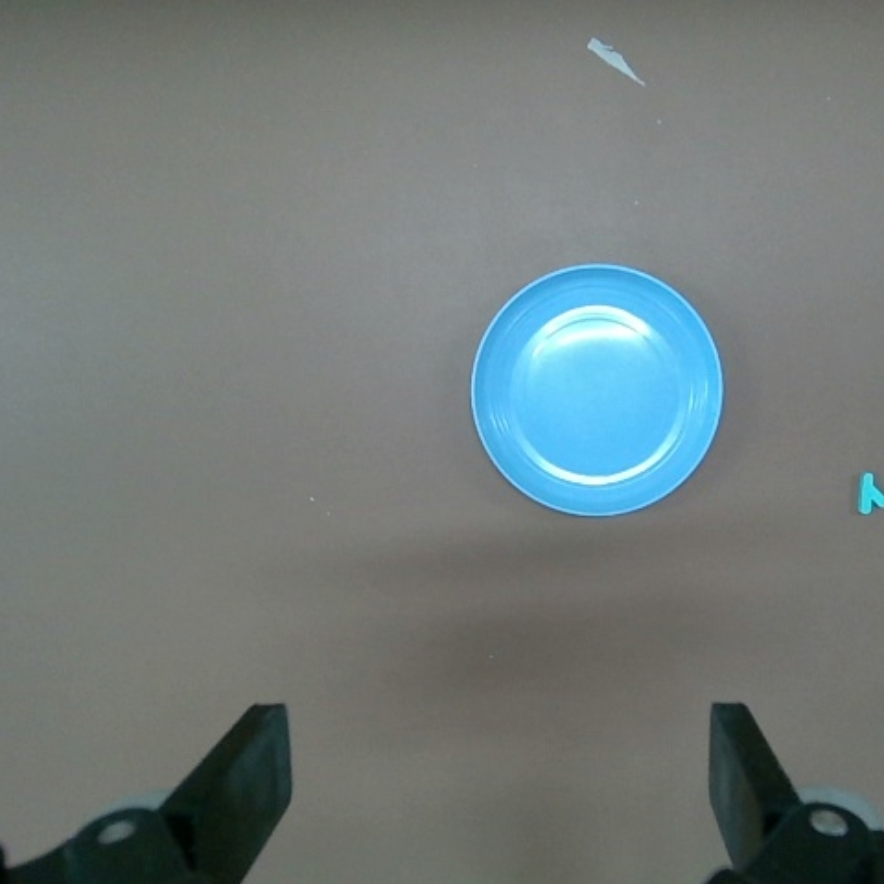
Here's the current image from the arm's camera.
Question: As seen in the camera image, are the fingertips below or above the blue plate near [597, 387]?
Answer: Below

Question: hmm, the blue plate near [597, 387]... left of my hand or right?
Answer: Right

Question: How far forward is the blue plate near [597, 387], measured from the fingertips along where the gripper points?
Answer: 422 mm

